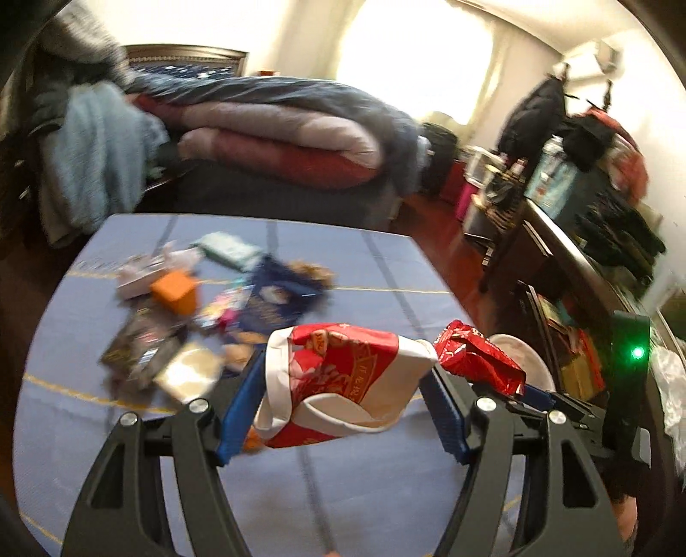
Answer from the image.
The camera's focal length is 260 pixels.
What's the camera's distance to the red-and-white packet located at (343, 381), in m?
Somewhere near 0.093 m.

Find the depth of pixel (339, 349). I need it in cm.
The depth is 9.2 cm.

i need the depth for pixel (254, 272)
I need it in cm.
Depth: 26.0 cm.

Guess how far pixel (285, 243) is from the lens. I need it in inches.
Estimated at 14.8 in.

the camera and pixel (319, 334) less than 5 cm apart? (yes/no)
No.

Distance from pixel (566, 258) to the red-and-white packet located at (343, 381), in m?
About 0.994 m.

